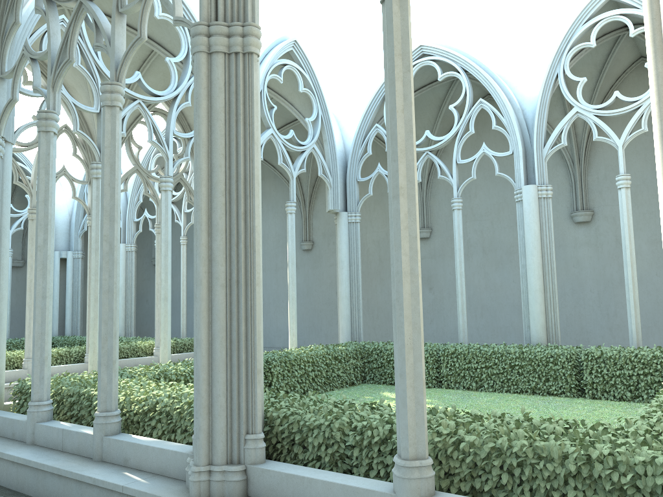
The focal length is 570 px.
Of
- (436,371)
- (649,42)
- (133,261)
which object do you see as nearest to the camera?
(649,42)

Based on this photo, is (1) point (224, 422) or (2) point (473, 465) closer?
(2) point (473, 465)

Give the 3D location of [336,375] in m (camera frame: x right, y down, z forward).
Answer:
(0.10, 2.57, 11.59)

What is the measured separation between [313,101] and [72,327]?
1365 centimetres

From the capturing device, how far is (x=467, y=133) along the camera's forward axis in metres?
12.6

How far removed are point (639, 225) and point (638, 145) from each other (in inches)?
79.4

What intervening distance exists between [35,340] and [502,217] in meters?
13.0

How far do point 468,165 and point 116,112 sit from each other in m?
12.9

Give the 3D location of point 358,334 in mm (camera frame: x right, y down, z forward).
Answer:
(651, 2077, 13901)

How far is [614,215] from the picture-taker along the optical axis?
14575 mm

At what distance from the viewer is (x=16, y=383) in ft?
38.4

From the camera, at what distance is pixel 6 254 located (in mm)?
7612

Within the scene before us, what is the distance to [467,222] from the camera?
1691 cm

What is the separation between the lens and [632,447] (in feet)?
10.7

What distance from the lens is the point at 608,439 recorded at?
11.6 feet

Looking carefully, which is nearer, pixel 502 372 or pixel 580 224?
pixel 502 372

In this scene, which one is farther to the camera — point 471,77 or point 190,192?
point 190,192

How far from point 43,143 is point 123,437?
136 inches

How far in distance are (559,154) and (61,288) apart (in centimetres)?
1809

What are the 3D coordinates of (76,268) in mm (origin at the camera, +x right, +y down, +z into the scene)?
(-9572, 740, 21517)

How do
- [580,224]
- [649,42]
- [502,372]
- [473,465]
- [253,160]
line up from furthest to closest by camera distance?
[580,224]
[502,372]
[253,160]
[473,465]
[649,42]

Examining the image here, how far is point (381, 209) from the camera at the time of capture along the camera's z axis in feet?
61.4

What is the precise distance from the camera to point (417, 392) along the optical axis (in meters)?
3.58
